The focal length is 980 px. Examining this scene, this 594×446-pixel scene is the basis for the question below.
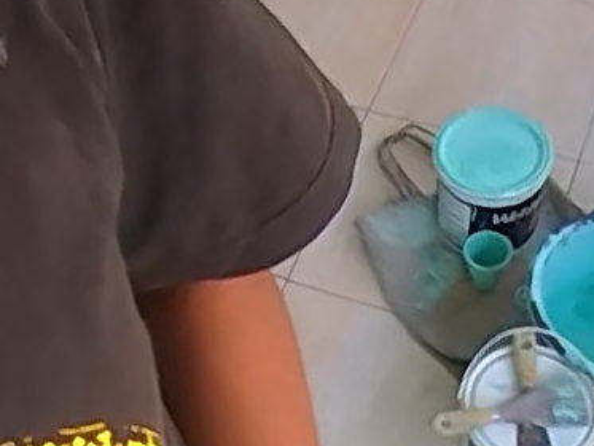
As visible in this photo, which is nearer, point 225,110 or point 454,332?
point 225,110

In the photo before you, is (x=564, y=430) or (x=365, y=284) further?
(x=365, y=284)

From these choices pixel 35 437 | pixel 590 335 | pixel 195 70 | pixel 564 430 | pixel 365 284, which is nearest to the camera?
pixel 35 437

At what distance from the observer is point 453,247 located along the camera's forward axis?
64.71 inches

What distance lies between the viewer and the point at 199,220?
36.2cm

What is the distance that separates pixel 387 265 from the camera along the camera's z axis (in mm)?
1645

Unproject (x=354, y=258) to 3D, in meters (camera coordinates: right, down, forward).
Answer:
(0.097, 0.061, 1.658)

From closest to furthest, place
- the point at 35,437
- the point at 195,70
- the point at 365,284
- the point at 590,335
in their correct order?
the point at 35,437, the point at 195,70, the point at 590,335, the point at 365,284

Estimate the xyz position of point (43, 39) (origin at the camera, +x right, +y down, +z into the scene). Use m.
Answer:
(-0.062, -0.045, 0.239)

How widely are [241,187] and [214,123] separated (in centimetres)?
2.9

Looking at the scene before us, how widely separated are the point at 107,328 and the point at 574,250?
1.306 metres

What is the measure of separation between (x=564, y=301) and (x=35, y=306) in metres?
1.357

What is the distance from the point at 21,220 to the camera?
0.733 ft

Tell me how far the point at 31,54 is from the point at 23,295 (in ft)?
0.195

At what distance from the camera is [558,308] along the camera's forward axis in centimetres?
149.8

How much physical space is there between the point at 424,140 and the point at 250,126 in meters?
1.492

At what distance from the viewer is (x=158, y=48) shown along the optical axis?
32.2 cm

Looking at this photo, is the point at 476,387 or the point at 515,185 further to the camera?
the point at 515,185

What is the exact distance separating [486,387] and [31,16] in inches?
45.70

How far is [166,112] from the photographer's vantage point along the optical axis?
335 millimetres

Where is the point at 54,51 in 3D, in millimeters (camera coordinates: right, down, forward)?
(-60, -43, 243)

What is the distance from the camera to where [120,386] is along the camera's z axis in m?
0.249

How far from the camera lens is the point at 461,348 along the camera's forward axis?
5.123ft
